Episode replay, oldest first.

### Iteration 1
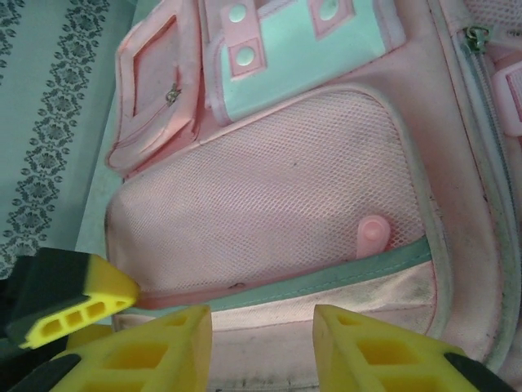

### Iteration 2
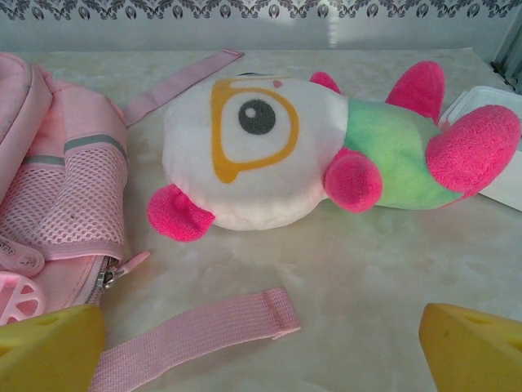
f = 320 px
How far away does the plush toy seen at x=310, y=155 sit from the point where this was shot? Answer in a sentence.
Measured from the camera, the plush toy seen at x=310, y=155 is 17.1 cm away.
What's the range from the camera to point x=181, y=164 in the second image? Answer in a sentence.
The camera sees point x=181, y=164 in the second image at a depth of 17.3 cm.
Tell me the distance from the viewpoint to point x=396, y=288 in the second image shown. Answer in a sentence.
In camera coordinates, point x=396, y=288 in the second image shown has a depth of 18.6 cm.
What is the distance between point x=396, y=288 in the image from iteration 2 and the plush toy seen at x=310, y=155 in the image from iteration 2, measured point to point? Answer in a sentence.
Point x=396, y=288 in the image from iteration 2 and the plush toy seen at x=310, y=155 in the image from iteration 2 are 9.3 cm apart.
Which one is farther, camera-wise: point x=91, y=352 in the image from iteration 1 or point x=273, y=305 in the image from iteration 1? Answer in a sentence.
In terms of distance to the camera, between point x=91, y=352 in the image from iteration 1 and point x=273, y=305 in the image from iteration 1 the larger belongs to point x=273, y=305 in the image from iteration 1.
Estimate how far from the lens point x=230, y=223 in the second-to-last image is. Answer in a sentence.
In camera coordinates, point x=230, y=223 in the second-to-last image has a depth of 18.4 cm.
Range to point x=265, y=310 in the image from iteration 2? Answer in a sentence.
The camera sees point x=265, y=310 in the image from iteration 2 at a depth of 17.9 cm.
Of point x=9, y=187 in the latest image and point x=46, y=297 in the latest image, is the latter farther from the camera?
Nope
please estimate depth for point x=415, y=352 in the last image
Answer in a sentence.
The image puts point x=415, y=352 in the last image at a depth of 16.2 cm.
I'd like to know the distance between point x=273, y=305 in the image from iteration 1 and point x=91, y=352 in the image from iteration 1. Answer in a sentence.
As the crow flies, point x=273, y=305 in the image from iteration 1 to point x=91, y=352 in the image from iteration 1 is 10.5 cm.
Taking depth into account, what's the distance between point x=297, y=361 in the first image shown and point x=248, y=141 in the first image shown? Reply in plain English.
Straight-line distance, point x=297, y=361 in the first image shown to point x=248, y=141 in the first image shown: 12.1 cm.
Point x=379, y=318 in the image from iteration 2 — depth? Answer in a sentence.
Point x=379, y=318 in the image from iteration 2 lies at roughly 17.5 cm from the camera.
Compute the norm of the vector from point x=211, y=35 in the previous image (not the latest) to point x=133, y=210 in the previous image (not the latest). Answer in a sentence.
As the crow flies, point x=211, y=35 in the previous image (not the latest) to point x=133, y=210 in the previous image (not the latest) is 13.8 cm.
